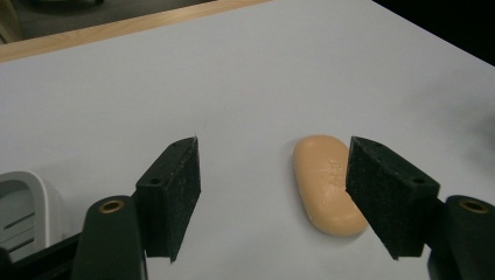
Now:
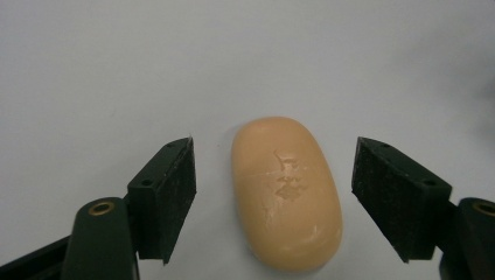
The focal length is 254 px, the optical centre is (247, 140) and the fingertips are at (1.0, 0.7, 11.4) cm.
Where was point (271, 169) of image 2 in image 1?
[324, 167]
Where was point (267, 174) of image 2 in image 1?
[322, 170]
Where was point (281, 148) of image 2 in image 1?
[330, 155]
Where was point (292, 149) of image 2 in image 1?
[337, 156]
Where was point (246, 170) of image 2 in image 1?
[307, 167]
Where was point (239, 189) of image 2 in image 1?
[300, 179]
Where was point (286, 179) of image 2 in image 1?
[335, 174]
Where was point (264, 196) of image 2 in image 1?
[320, 183]
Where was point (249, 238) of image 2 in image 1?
[310, 211]
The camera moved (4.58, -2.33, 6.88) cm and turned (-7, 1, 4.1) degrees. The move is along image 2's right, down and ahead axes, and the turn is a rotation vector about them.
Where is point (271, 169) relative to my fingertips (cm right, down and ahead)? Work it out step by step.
In image 1: (324, 167)
Lens distortion: small
Without the rotation = (324, 167) rotated by (7, -1, -4.1) degrees = (319, 130)
Shift in x = 319 - 271 = 48 px
Pixels from centre = 319 - 247 = 72 px
Depth = (focal length × move right - pixels from centre × move ahead) / shift = (254 × 4.58 - 72 × 6.88) / 48 = (1163.32 - 495.36) / 48 = 667.96 / 48 = 13.9 cm
Right of the camera = (x - centre x) × depth / focal length = (271 - 247) × 13.9 / 254 = 1.3 cm
Down from the camera = (y - centre y) × depth / focal length = (169 - 140) × 13.9 / 254 = 1.6 cm
From the fingertips = (right, down, depth) - fingertips = (1.3, 1.6, 13.9) - (1.0, 0.7, 11.4) = (0.3, 0.9, 2.5) cm
Between the fingers? no
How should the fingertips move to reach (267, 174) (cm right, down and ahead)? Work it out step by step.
In image 1: (322, 170)
Lens distortion: small
Without the rotation = (322, 170) rotated by (7, -1, -4.1) degrees = (318, 134)
Shift in x = 318 - 267 = 51 px
Pixels from centre = 318 - 247 = 71 px
Depth = (focal length × move right - pixels from centre × move ahead) / shift = (254 × 4.58 - 71 × 6.88) / 51 = (1163.32 - 488.48) / 51 = 674.84 / 51 = 13.2 cm
Right of the camera = (x - centre x) × depth / focal length = (267 - 247) × 13.2 / 254 = 1.0 cm
Down from the camera = (y - centre y) × depth / focal length = (174 - 140) × 13.2 / 254 = 1.8 cm
From the fingertips = (right, down, depth) - fingertips = (1.0, 1.8, 13.2) - (1.0, 0.7, 11.4) = (0.0, 1.1, 1.8) cm
Between the fingers? maybe
